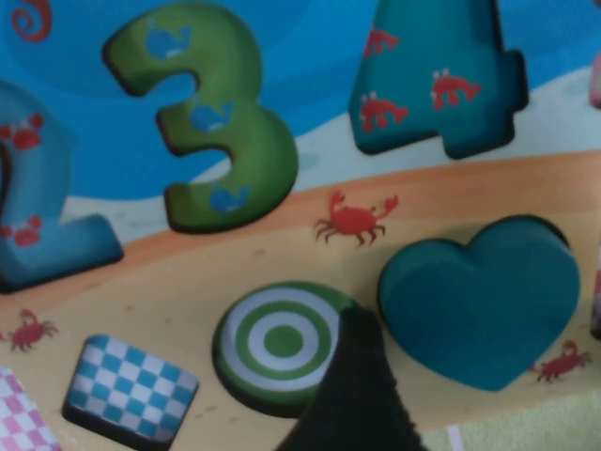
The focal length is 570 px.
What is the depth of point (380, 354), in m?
0.092
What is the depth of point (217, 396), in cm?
12.5
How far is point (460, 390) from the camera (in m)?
0.127
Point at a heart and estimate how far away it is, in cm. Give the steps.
Pixel: (476, 309)
Edge pixels: (392, 334), (579, 283)
Size in the image = √((579 - 392)² + (334 - 283)²) = 194 px
Physical size ≈ 3.6 cm
Distance from the camera = focal length × physical size / size in the image = 570 × 3.6 / 194 = 10.6 cm
